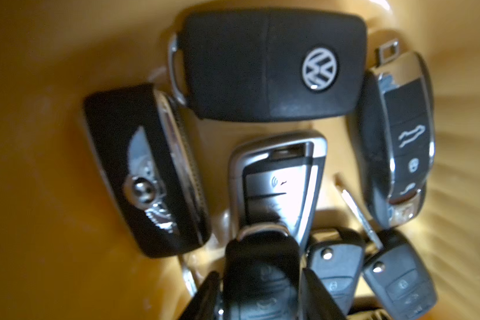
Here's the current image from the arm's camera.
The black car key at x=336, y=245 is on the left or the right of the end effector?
Right!
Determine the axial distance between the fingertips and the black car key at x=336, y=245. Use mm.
About 12 mm, forward only.
